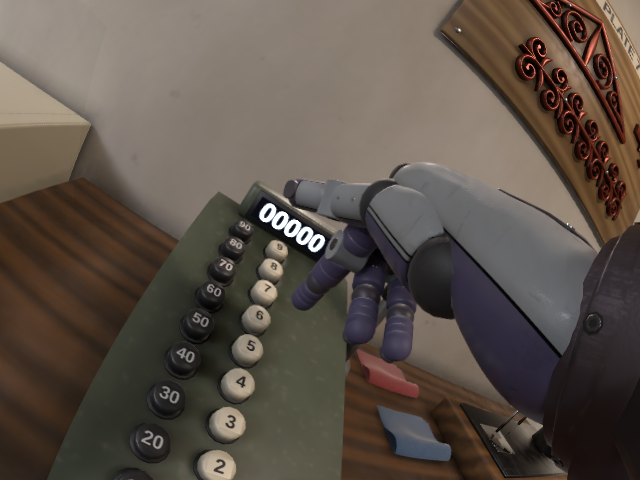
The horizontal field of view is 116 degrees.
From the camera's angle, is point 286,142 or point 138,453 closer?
point 138,453

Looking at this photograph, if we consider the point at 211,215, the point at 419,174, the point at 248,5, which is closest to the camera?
the point at 419,174

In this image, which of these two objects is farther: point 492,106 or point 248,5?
point 492,106

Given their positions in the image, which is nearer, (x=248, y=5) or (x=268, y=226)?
(x=268, y=226)

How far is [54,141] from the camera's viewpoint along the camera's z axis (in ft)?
1.173

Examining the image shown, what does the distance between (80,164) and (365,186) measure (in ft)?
1.946

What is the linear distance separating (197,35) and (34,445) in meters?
0.581

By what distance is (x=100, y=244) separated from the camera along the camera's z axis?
354 millimetres

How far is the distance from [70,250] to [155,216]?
0.228 meters

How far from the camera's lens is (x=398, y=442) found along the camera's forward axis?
0.357 meters

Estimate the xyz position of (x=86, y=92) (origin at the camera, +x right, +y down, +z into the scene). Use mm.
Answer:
(-433, -274, 427)

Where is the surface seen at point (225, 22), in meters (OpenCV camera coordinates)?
(-0.161, -0.370, 0.431)

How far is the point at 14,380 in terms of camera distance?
139mm

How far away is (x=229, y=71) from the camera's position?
46.2 cm

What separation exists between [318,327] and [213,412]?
0.135 meters

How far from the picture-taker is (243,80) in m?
0.470

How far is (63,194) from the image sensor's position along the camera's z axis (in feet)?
1.221

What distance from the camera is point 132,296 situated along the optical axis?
1.060ft

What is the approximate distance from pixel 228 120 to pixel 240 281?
0.336 m

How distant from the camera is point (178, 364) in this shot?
0.168m

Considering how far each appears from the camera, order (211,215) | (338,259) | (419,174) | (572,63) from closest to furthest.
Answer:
(419,174) < (338,259) < (211,215) < (572,63)

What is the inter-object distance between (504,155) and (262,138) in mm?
488

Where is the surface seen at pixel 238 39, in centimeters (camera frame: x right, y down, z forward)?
(-13.7, -33.8, 44.5)
